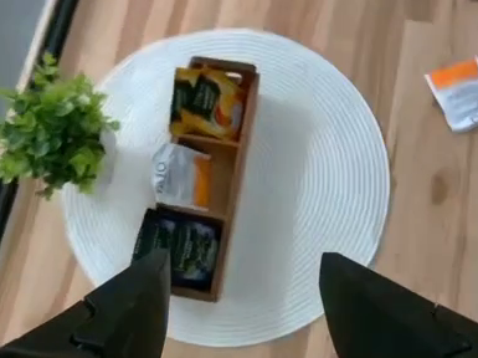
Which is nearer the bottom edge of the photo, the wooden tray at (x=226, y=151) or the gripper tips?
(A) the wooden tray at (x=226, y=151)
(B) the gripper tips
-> (B)
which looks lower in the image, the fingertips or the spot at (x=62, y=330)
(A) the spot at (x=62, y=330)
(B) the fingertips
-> (A)
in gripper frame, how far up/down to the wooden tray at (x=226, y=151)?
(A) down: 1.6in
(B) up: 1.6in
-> (A)
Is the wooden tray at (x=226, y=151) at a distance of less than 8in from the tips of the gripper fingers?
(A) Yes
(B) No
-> (B)
